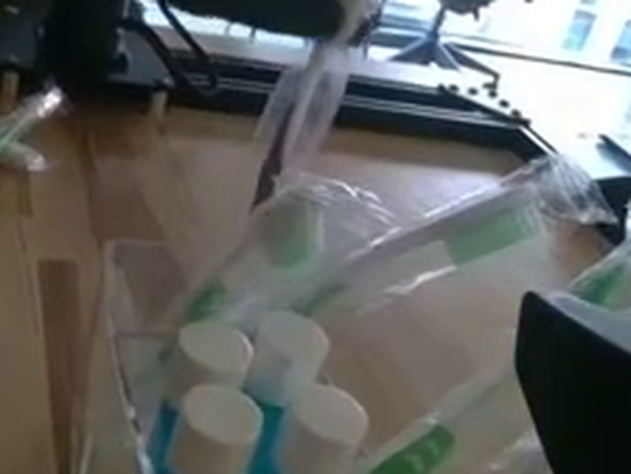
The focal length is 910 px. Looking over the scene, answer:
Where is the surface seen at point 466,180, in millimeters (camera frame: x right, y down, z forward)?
(109, -43, 700)

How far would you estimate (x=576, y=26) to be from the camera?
375.7 cm

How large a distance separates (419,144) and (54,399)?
0.435 meters

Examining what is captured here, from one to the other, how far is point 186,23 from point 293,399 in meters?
0.550

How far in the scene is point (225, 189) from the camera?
0.573 metres

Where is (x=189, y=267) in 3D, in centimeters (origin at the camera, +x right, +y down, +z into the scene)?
(-6.8, 1.6, 48.0)

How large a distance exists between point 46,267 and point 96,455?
0.409 feet

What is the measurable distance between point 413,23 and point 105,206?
9.978 feet

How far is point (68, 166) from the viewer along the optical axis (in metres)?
0.536

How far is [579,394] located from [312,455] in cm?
15.2

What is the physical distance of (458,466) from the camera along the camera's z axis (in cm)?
21.0

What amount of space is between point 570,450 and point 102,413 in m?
0.293

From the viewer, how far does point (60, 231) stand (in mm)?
473

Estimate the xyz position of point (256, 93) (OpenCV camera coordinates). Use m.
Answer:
(-0.045, -0.108, 0.682)

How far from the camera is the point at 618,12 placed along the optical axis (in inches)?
148.84

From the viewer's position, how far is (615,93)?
3815 mm

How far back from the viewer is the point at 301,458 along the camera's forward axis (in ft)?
0.805

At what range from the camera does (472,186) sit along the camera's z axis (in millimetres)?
692
